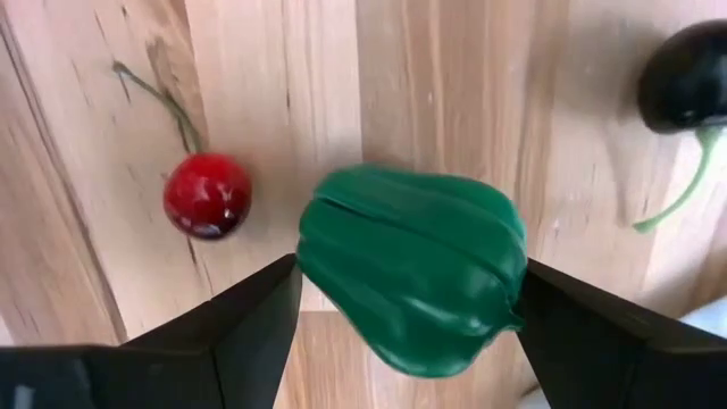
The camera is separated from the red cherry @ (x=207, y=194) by 9.4 centimeters.
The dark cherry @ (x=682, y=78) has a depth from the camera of 8.2 centimeters.
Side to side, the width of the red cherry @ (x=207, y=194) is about 2.2 centimeters.
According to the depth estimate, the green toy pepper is 8.0 centimeters from the camera.
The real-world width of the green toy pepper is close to 5.4 centimeters.
